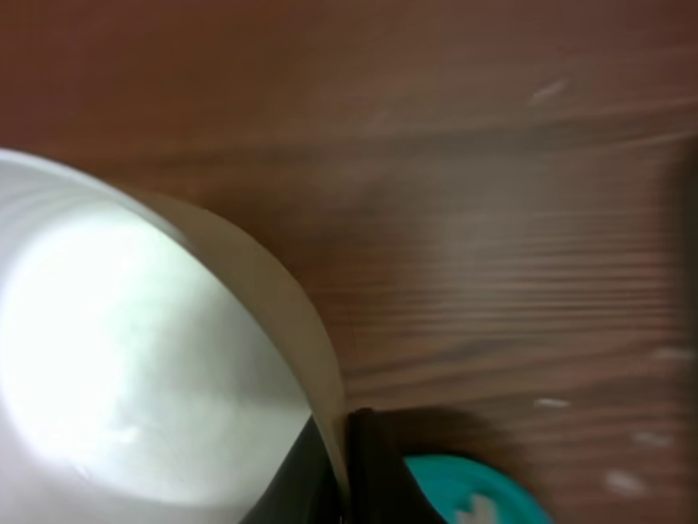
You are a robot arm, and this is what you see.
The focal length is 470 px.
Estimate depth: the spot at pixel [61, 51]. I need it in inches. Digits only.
8.8
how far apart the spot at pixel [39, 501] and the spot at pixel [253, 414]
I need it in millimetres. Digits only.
60
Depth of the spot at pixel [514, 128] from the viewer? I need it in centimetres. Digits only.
19.9
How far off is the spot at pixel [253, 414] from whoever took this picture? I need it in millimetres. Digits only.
122
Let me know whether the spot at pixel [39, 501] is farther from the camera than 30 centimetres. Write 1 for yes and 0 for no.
0
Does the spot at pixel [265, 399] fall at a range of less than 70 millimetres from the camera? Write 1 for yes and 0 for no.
0
